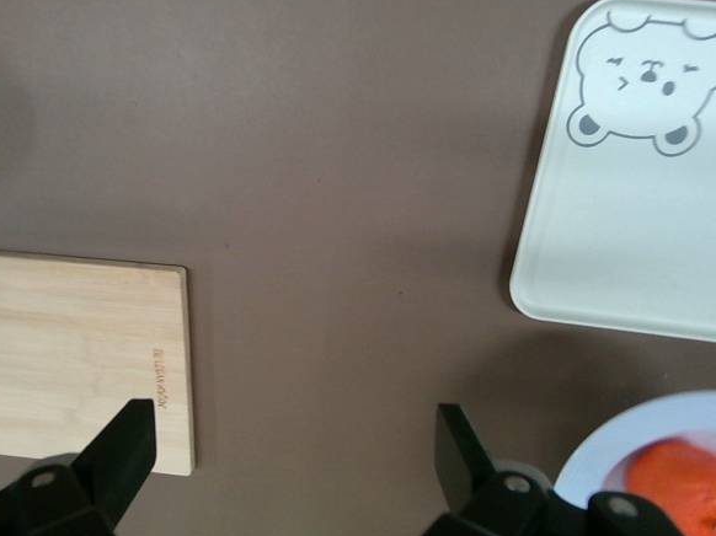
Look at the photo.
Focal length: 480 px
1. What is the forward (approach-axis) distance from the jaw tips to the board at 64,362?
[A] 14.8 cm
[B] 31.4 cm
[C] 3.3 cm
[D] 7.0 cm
B
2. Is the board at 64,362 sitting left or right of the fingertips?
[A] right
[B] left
B
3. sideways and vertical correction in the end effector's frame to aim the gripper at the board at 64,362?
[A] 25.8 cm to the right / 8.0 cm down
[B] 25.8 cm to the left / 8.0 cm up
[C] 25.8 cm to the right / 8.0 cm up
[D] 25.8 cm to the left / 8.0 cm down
D
